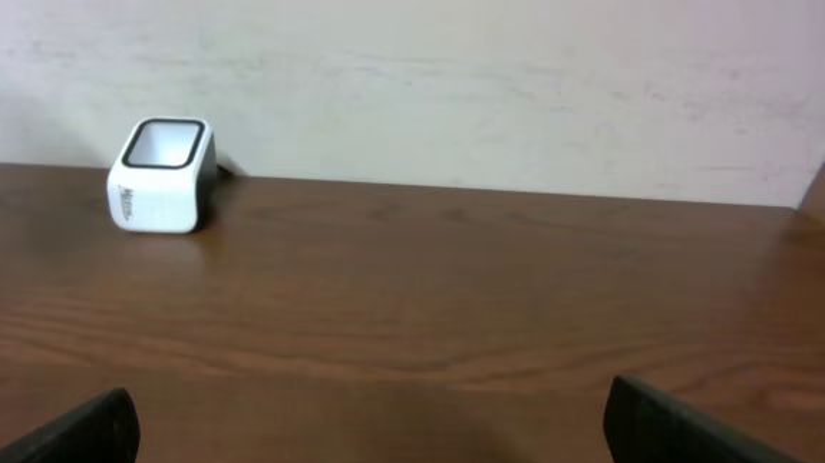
Is the scanner at x=161, y=177 beyond where the jaws end up after a 0.54 metres advance along their pointing direction? Write 1 for yes and 0 for no. Answer: 0
Based on this wrist cam shot, is the scanner at x=161, y=177 left of where the TCP is now? Write 1 for yes and 0 for no. Answer: 1
